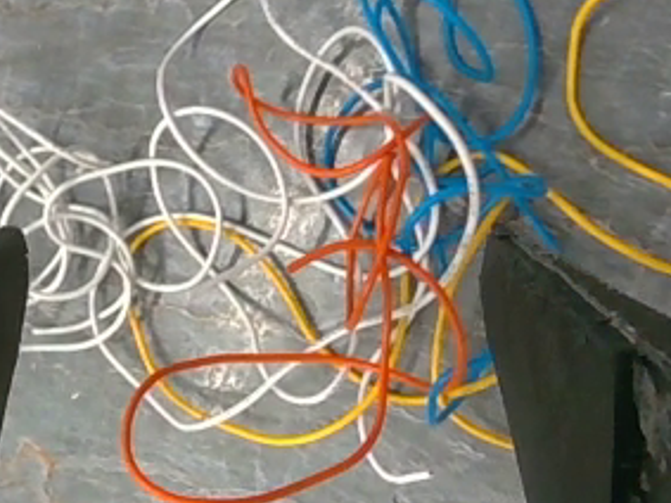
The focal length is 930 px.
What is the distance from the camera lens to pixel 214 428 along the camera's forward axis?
0.849ft

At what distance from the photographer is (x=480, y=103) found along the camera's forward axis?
0.737 feet

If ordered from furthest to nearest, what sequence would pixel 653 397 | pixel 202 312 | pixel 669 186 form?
pixel 202 312 → pixel 669 186 → pixel 653 397

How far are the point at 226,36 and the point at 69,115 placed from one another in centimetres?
5.5

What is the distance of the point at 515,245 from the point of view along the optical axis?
0.14m

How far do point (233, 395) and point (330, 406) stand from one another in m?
0.03

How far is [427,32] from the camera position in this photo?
0.23 m

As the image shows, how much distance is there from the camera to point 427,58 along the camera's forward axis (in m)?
0.23

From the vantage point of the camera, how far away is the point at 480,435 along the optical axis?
0.764 ft

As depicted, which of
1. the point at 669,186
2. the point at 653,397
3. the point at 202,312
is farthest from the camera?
the point at 202,312

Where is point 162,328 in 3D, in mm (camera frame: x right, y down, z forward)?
(-49, 21, 261)

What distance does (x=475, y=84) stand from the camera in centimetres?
22.5

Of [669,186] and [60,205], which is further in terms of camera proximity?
[60,205]

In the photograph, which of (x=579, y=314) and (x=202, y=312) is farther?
(x=202, y=312)

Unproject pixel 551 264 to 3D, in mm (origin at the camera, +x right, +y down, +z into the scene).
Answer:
(28, 1, 126)

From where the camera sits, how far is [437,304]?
23.2cm

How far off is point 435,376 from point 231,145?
8.0cm

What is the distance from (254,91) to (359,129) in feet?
0.10

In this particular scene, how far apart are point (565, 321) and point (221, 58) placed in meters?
0.16

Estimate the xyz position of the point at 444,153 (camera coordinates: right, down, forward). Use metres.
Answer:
(0.026, -0.024, 0.229)

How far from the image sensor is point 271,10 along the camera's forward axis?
240 millimetres

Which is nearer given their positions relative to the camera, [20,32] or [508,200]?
[508,200]

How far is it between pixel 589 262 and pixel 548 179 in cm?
2.1
